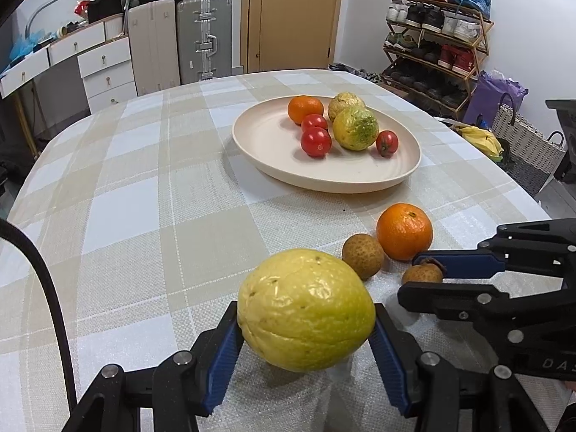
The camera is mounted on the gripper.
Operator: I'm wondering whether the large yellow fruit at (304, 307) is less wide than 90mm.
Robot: yep
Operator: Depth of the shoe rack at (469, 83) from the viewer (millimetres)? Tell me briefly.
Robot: 1324mm or so.
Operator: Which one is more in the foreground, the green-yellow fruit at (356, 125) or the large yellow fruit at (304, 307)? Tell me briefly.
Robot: It's the large yellow fruit.
